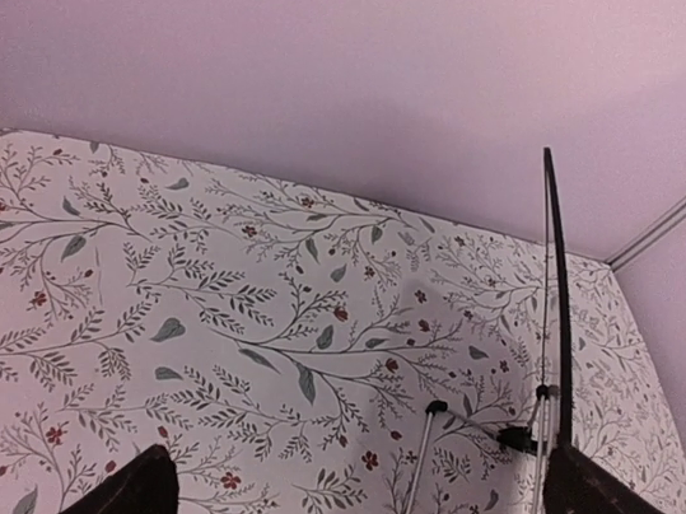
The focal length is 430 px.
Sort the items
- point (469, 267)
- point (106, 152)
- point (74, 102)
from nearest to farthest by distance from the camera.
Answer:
point (74, 102), point (106, 152), point (469, 267)

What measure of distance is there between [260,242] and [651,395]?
754mm

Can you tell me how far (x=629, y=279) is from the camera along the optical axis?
85.3 centimetres

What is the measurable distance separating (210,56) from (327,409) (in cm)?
34.7

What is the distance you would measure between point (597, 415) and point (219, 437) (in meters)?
0.54

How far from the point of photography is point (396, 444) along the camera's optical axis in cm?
38.1

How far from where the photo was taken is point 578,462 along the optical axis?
0.08 meters

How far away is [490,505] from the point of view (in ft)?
1.25

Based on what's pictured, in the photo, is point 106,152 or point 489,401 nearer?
point 106,152

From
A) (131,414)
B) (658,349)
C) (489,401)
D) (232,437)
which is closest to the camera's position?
(131,414)

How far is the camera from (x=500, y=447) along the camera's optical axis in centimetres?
43.3

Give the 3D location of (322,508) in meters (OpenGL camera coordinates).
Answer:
(-0.018, -0.206, -0.316)

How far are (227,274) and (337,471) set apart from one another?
207 mm

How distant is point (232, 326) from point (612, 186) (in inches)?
25.75

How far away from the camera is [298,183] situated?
1.769 feet

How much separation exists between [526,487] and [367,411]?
0.718 ft

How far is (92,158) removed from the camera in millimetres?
399

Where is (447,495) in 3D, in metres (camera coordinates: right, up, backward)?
(0.100, -0.232, -0.370)

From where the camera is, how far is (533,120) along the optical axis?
1.650ft

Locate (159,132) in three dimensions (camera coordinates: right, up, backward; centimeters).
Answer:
(-20.1, 13.5, -43.4)

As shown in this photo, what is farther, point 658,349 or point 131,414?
point 658,349

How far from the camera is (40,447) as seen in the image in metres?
0.24

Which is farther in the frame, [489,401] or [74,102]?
[489,401]
